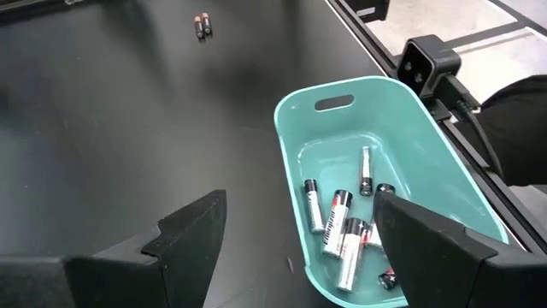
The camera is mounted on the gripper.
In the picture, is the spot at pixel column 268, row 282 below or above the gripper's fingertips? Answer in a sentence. The spot at pixel column 268, row 282 appears below the gripper's fingertips in the picture.
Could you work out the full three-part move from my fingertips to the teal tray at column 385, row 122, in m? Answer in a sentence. The move is 0.082 m to the right, 0.003 m up and 0.135 m forward.
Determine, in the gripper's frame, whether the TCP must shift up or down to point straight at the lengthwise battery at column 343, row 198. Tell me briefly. Shift down.
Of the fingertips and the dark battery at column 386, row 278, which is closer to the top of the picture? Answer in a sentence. The fingertips are nearer the top of the picture than the dark battery at column 386, row 278.
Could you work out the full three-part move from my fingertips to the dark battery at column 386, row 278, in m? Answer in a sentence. The move is 0.064 m to the right, 0.084 m down and 0.050 m forward.
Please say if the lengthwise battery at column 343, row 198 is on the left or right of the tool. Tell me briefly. Right, as far as I can tell.
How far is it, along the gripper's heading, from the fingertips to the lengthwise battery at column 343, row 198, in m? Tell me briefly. Something like 0.094 m.
